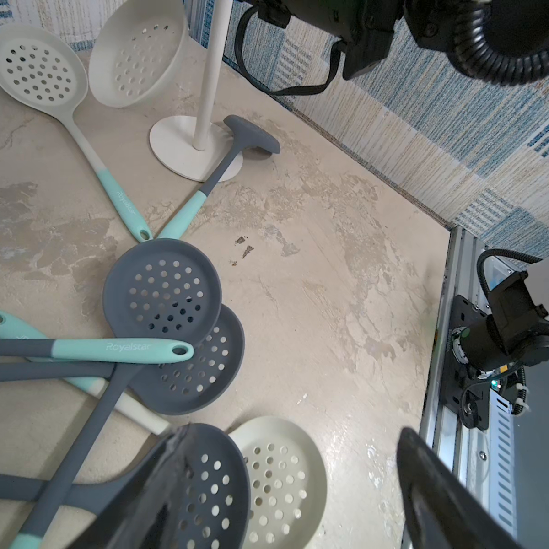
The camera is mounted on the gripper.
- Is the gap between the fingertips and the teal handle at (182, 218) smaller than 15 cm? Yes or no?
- No
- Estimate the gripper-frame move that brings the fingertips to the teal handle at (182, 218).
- 13.7 cm left; 3.4 cm down; 30.0 cm forward
